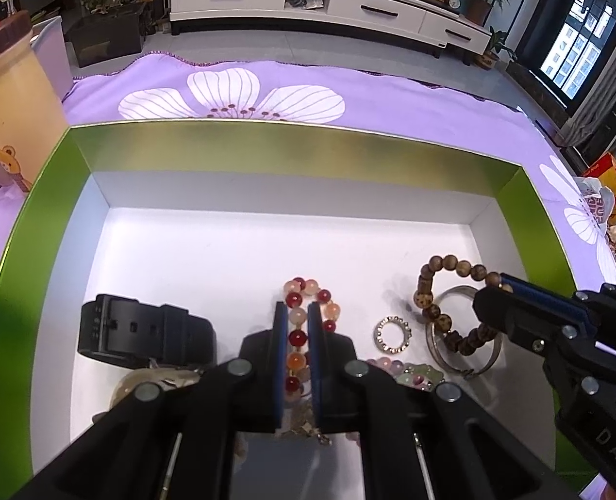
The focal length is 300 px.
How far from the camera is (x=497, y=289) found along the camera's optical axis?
4.34 inches

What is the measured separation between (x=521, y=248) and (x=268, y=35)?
1.65 meters

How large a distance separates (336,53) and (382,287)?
59.97 inches

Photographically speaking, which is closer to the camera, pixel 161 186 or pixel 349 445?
pixel 349 445

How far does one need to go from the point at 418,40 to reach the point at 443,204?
189.9cm

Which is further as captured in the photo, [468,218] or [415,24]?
[415,24]

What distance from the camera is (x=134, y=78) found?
0.782 feet

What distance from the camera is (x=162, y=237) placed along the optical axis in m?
0.17

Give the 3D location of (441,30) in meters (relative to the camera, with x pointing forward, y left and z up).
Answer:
(1.371, -0.878, 1.375)

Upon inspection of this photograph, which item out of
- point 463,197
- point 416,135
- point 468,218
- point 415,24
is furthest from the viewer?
point 415,24

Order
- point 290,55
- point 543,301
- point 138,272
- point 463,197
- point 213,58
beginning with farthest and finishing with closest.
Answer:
1. point 290,55
2. point 213,58
3. point 463,197
4. point 138,272
5. point 543,301

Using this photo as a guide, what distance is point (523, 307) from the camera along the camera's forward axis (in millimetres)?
98

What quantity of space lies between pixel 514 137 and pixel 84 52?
1747mm

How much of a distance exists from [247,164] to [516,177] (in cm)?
17.4

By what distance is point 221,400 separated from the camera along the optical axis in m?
0.07

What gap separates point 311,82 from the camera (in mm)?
286

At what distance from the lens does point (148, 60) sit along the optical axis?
0.24 metres

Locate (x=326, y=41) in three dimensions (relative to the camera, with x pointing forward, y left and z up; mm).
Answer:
(1349, -114, 1145)

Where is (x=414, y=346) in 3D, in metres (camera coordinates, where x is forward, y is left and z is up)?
(0.163, -0.063, -0.058)

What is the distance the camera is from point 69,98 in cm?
22.0

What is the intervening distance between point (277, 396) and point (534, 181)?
38.2 centimetres

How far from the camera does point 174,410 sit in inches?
2.59

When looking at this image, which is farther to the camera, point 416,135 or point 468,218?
point 416,135
